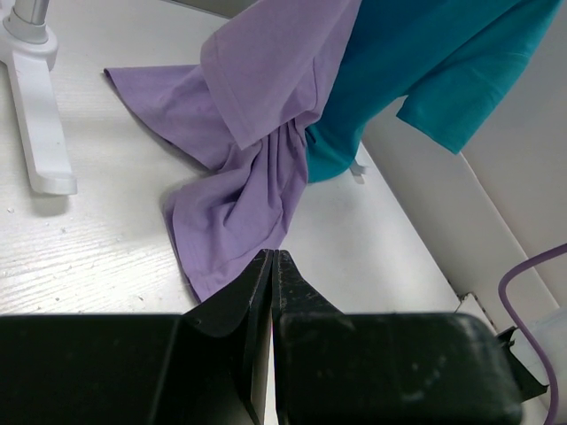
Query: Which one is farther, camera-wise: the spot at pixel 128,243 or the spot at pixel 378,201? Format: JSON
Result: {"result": "spot at pixel 378,201"}
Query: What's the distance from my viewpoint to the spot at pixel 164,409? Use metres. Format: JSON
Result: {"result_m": 0.031}
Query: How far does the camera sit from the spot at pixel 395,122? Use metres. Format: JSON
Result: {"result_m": 0.769}
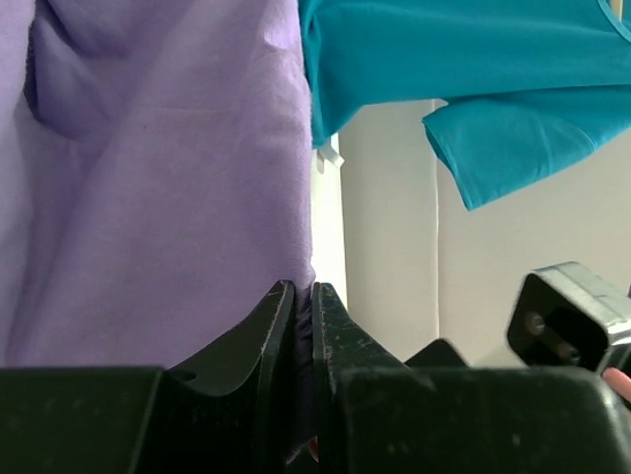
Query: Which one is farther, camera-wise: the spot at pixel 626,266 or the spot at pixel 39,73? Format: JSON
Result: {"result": "spot at pixel 626,266"}
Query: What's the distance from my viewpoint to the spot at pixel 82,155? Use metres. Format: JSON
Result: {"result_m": 0.226}
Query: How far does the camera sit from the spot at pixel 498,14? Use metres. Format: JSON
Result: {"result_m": 0.482}
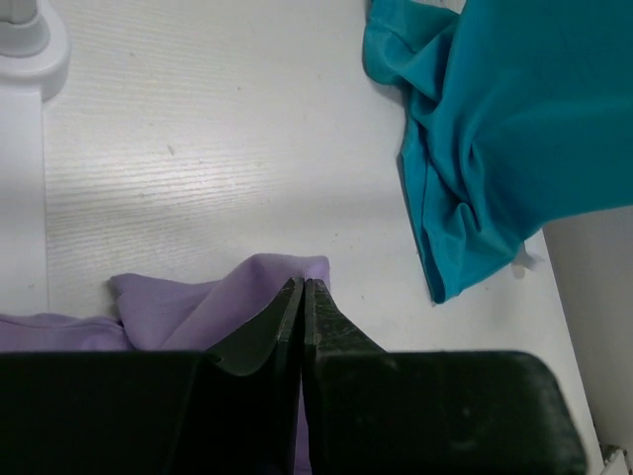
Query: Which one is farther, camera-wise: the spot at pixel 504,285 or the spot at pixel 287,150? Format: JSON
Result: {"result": "spot at pixel 504,285"}
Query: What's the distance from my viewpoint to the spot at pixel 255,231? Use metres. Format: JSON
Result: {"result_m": 0.284}
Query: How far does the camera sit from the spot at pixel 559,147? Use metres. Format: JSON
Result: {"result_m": 0.379}
